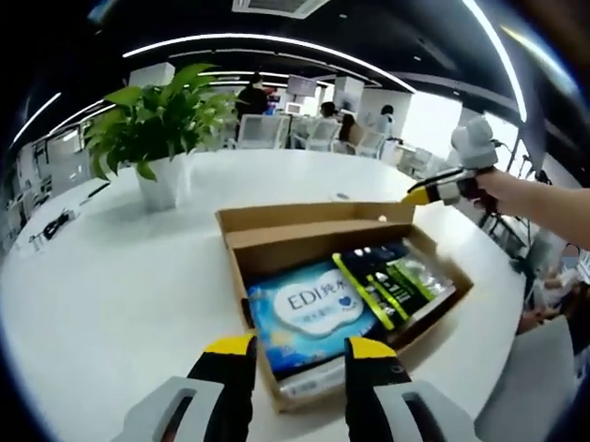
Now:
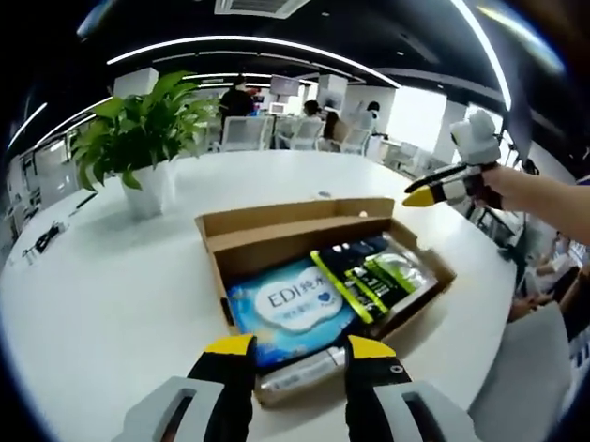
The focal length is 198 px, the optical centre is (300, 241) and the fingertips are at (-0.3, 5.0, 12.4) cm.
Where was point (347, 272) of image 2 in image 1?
[368, 276]
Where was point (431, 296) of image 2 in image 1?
[449, 304]
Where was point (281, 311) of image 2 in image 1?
[301, 313]
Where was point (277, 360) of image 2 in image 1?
[295, 365]
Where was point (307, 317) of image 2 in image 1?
[327, 321]
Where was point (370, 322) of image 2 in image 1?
[391, 328]
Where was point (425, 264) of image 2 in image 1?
[443, 272]
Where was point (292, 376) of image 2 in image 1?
[309, 381]
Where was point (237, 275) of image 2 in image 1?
[256, 274]
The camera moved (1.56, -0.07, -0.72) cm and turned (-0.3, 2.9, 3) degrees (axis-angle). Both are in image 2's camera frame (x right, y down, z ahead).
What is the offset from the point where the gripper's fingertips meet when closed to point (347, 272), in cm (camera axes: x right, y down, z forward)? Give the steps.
Same point in image 1: (368, 276)
Lens distortion: too large to triangulate
Depth by eye ≈ 23.9 cm
Right of the camera = (x - centre x) · depth / focal length = (347 - 300) · 23.9 / 198 = 5.7 cm
Down from the camera = (y - centre y) · depth / focal length = (272 - 241) · 23.9 / 198 = 3.7 cm
From the fingertips = (right, down, depth) - fingertips = (5.7, 3.7, 23.9) - (-0.3, 5.0, 12.4) = (6.0, -1.3, 11.5) cm
Would the fingertips close on that exact spot? no
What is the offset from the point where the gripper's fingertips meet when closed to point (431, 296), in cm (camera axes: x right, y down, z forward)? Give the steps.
Same point in image 1: (449, 304)
Lens distortion: too large to triangulate
Depth by eye ≈ 23.3 cm
Right of the camera ≈ 18.9 cm
Down from the camera ≈ 7.9 cm
From the fingertips = (right, down, depth) - fingertips = (18.9, 7.9, 23.3) - (-0.3, 5.0, 12.4) = (19.2, 2.9, 10.9) cm
Would the fingertips close on that exact spot? no
